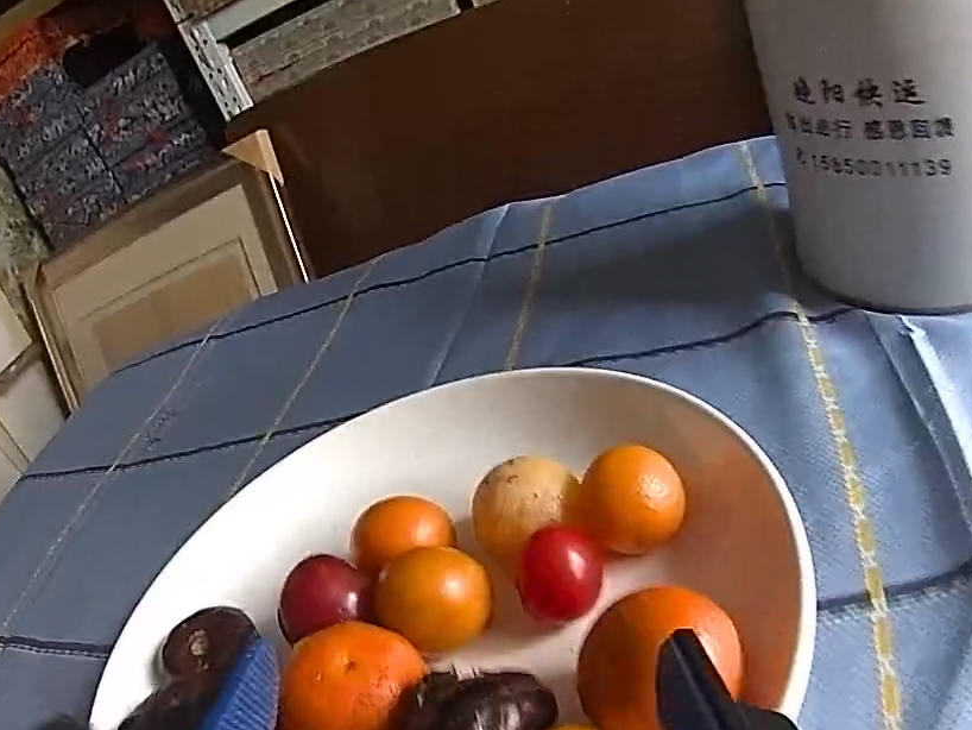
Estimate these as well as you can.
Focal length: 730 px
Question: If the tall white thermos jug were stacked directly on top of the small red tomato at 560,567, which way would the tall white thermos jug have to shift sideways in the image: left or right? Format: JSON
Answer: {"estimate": "left"}

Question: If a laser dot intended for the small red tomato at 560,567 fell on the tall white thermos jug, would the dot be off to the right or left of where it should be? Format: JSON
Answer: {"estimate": "right"}

